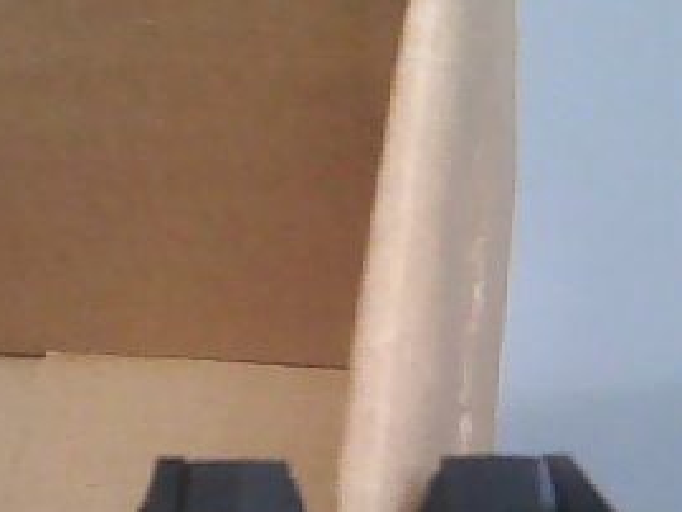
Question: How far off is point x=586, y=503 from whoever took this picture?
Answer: roughly 0.099 m

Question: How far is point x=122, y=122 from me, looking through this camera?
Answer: roughly 0.267 m

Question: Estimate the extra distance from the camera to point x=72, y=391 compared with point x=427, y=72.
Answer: roughly 0.227 m

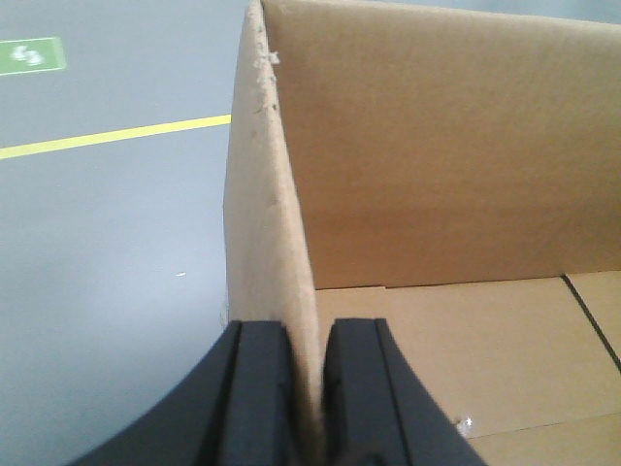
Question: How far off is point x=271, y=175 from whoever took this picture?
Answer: roughly 0.131 m

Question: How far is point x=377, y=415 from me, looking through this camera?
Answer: roughly 0.078 m

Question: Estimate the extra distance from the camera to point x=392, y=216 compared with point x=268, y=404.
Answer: roughly 0.241 m

